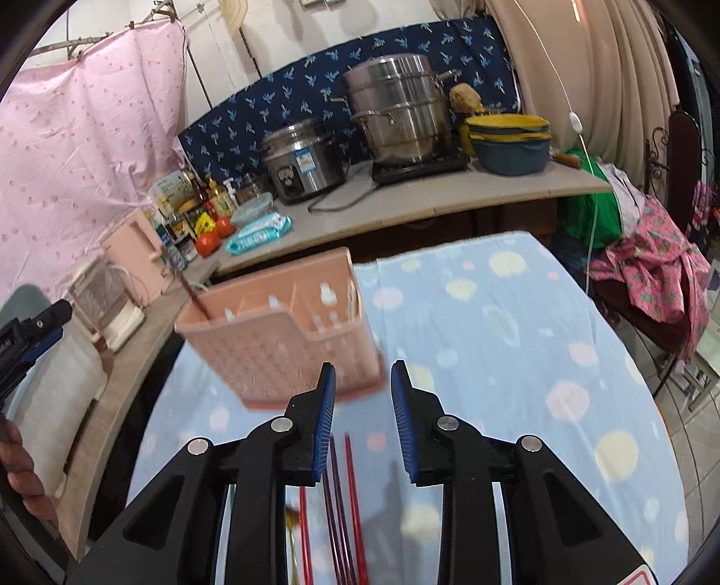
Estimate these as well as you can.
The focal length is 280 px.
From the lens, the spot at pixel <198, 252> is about 79.5 cm away.
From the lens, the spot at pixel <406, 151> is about 67.9 cm away.
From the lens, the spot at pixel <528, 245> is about 40.8 cm away.
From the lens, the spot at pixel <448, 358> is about 29.7 cm away.
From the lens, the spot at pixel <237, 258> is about 68.9 cm away.
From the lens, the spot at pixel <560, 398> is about 21.2 cm away.
